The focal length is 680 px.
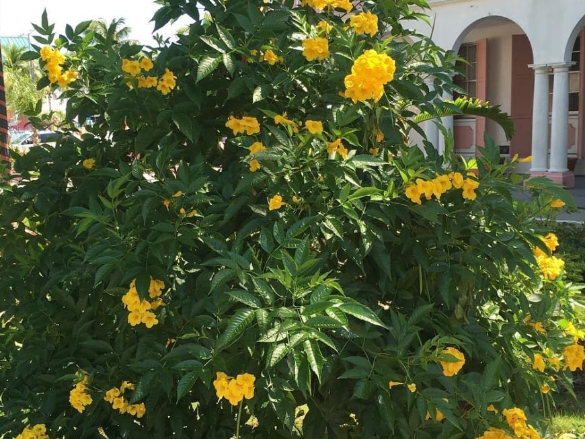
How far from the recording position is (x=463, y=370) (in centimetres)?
197

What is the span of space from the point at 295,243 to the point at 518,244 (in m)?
0.65

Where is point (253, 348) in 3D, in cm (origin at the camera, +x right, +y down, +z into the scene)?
(-9, 30, 160)

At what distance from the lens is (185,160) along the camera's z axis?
2093 millimetres

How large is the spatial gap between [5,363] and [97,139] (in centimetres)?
85

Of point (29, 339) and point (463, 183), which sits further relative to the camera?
point (29, 339)

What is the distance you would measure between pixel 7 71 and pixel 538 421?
3359cm

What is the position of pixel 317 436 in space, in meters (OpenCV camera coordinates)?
(0.07, 0.59, 1.82)

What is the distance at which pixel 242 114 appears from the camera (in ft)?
7.06

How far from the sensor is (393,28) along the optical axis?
7.72 ft

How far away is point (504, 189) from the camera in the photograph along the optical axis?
1860 millimetres

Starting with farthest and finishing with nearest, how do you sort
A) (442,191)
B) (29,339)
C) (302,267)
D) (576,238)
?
1. (576,238)
2. (29,339)
3. (442,191)
4. (302,267)

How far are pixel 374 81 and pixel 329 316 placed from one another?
0.67m

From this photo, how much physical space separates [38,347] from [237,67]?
1082 millimetres

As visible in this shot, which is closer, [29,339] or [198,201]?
[198,201]

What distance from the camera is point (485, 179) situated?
6.22 ft

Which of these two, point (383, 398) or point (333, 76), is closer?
point (383, 398)

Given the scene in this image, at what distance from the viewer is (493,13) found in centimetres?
1444

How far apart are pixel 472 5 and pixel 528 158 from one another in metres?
13.8

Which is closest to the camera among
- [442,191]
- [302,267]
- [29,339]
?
[302,267]

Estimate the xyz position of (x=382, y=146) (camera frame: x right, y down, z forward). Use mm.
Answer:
(276, -222, 2085)

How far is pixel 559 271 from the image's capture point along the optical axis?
86.6 inches

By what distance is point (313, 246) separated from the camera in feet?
6.32
